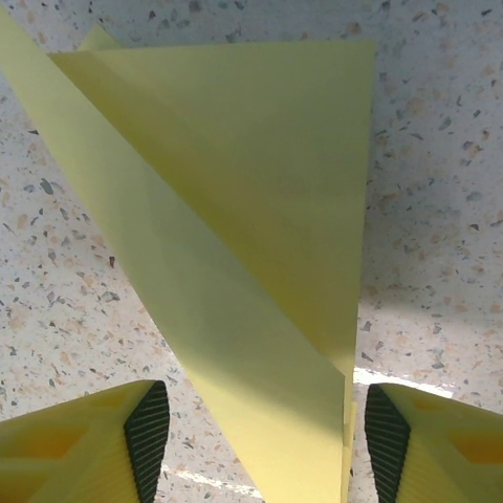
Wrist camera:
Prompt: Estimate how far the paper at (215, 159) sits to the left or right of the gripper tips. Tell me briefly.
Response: 0.014 metres to the left.

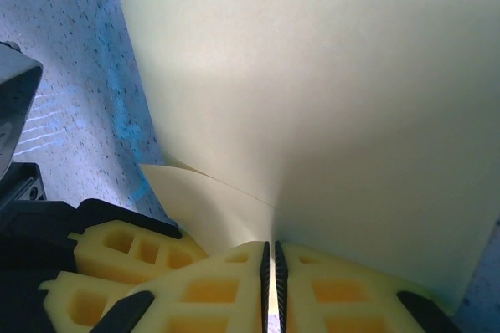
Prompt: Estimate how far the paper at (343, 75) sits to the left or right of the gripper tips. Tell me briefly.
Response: 0.012 metres to the right.

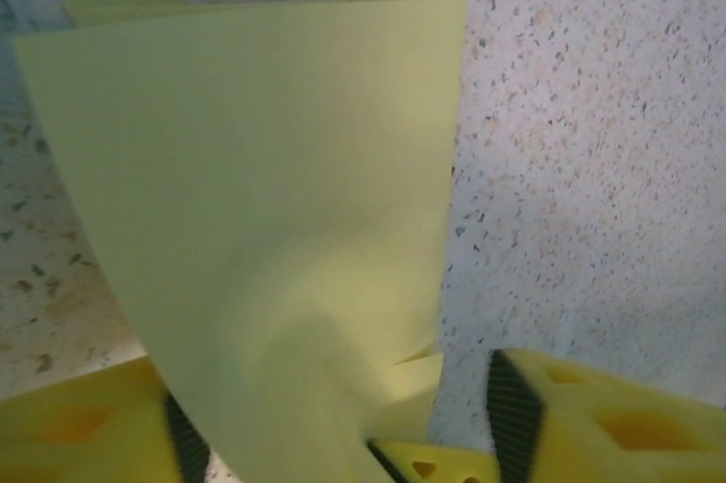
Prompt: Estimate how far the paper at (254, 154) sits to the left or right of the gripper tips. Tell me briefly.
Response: 0.020 metres to the left.

